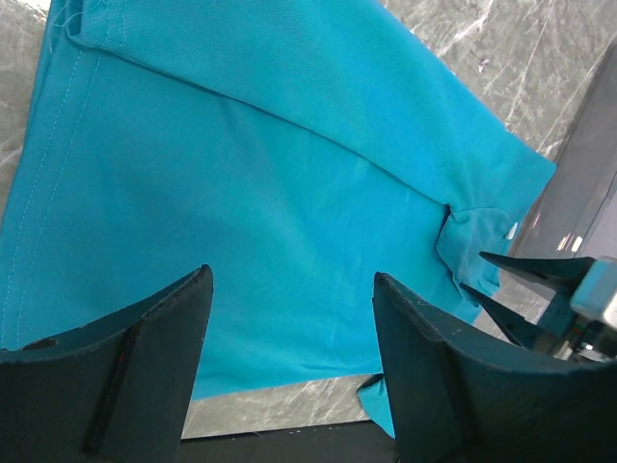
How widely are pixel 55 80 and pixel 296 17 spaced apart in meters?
0.136

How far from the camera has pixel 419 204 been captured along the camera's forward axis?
384 mm

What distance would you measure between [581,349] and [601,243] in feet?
2.112

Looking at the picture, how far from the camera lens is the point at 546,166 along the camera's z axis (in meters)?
0.492

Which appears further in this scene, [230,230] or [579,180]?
[579,180]

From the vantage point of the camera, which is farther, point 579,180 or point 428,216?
point 579,180

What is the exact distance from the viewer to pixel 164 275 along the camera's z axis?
0.247 m

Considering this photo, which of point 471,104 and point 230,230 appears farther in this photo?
point 471,104

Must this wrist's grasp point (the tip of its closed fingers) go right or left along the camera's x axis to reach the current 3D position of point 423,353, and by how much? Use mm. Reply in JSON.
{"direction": "right", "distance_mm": 32}

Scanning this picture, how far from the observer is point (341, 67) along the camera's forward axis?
25.8 cm

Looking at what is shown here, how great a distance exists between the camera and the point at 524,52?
0.407 m

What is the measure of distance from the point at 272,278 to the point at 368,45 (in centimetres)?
18.7

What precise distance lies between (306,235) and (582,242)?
27.87 inches

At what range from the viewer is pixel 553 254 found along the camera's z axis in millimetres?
674

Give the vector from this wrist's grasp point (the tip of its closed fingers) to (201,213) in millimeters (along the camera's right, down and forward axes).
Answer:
(-63, -31, 98)

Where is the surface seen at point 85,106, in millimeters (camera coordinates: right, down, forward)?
(-111, -64, 187)

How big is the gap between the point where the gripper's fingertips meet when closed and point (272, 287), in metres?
0.161

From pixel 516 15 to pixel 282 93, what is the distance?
11.51 inches

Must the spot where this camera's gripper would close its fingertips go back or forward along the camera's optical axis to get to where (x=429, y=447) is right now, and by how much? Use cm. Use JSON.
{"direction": "back", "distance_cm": 6.8}

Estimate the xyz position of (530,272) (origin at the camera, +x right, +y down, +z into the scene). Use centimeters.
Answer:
(20.0, 3.4, 33.4)

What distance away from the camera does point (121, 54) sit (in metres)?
0.183

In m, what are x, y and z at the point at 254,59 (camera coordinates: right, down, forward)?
(-0.031, -0.103, 0.222)

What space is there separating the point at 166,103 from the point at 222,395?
0.777ft

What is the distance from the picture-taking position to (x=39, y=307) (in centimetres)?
20.8

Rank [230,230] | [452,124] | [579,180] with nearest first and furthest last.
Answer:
[230,230]
[452,124]
[579,180]

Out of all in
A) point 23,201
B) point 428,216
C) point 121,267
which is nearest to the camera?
point 23,201

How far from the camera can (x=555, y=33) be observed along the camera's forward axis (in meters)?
0.429
